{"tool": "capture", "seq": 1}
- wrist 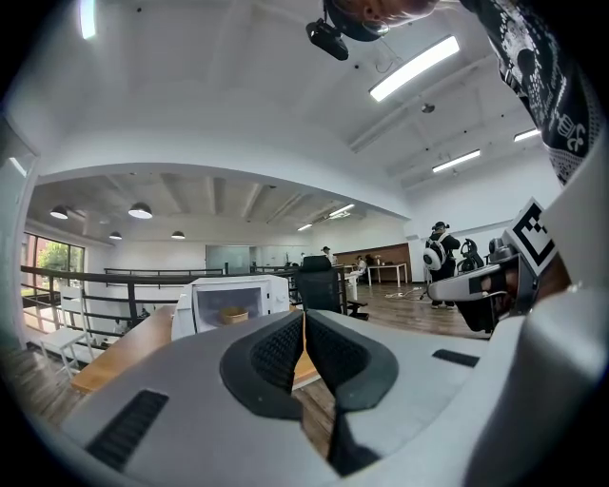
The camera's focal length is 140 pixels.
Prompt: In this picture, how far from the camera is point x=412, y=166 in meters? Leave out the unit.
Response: 3.19

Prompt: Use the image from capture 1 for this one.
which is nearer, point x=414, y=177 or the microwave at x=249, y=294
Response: microwave at x=249, y=294

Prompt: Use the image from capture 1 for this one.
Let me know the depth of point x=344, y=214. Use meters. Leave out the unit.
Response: 5.21

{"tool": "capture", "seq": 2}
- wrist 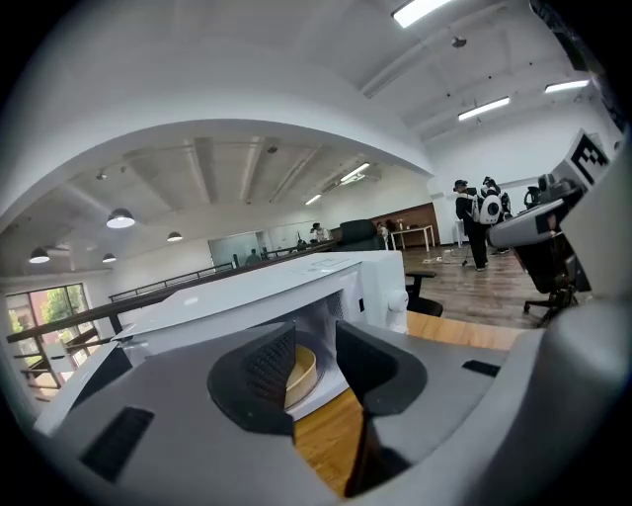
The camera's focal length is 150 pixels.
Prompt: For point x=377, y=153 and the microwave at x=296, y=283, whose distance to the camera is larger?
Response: point x=377, y=153

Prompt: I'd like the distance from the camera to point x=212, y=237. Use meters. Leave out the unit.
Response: 4.83

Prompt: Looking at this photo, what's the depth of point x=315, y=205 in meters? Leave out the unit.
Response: 5.82

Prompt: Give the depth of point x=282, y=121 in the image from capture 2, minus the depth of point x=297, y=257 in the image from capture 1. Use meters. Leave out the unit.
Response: -4.49

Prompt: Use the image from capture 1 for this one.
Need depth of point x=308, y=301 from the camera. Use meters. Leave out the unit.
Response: 1.44

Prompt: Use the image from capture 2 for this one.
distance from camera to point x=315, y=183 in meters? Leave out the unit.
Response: 5.39

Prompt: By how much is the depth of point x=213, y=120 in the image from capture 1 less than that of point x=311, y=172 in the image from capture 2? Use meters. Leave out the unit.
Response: 3.31

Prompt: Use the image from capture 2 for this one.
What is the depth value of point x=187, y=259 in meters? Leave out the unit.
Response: 4.32

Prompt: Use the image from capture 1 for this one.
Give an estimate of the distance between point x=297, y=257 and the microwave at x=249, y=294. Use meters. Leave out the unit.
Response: 4.96

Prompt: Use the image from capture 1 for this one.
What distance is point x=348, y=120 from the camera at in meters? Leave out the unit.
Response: 2.36

